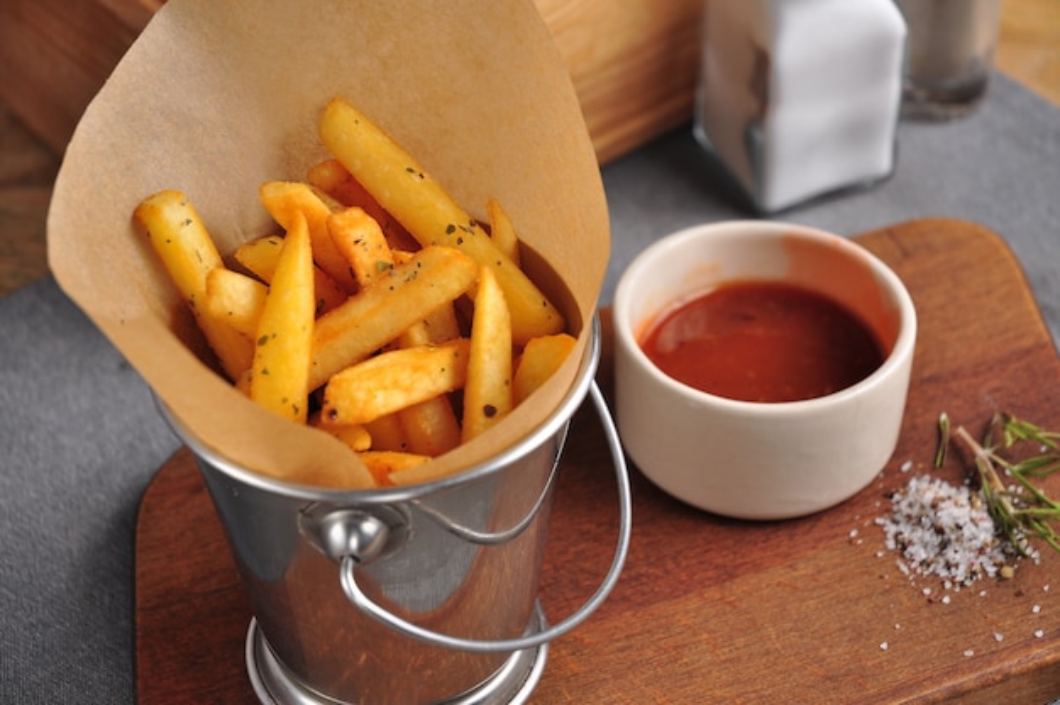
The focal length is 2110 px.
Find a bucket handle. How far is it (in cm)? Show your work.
Pixel: (535, 636)
Edge pixels: (400, 632), (630, 504)
Size in pixels = √((630 - 400)² + (632 - 504)²) = 263 px
Physical size ≈ 5.1 cm
Depth = focal length · physical size / size in pixels = 2110 · 5.1 / 263 = 40.9 cm
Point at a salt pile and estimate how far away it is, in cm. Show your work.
Pixel: (944, 532)
Edge pixels: (891, 502), (1001, 566)
Size in pixels = √((1001 - 891)² + (566 - 502)²) = 127 px
Physical size ≈ 2.9 cm
Depth = focal length · physical size / size in pixels = 2110 · 2.9 / 127 = 48.2 cm
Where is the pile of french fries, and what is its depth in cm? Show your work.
Pixel: (368, 302)
Edge pixels: (144, 200), (537, 387)
Size in pixels = √((537 - 144)² + (387 - 200)²) = 435 px
Physical size ≈ 8.8 cm
Depth = focal length · physical size / size in pixels = 2110 · 8.8 / 435 = 42.7 cm
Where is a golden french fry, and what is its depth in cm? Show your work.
Pixel: (430, 210)
Edge pixels: (324, 111), (561, 331)
Size in pixels = √((561 - 324)² + (331 - 111)²) = 323 px
Physical size ≈ 6.9 cm
Depth = focal length · physical size / size in pixels = 2110 · 6.9 / 323 = 45.1 cm
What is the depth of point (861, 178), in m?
0.620
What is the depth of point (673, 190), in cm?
63.3
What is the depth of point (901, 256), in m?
0.569
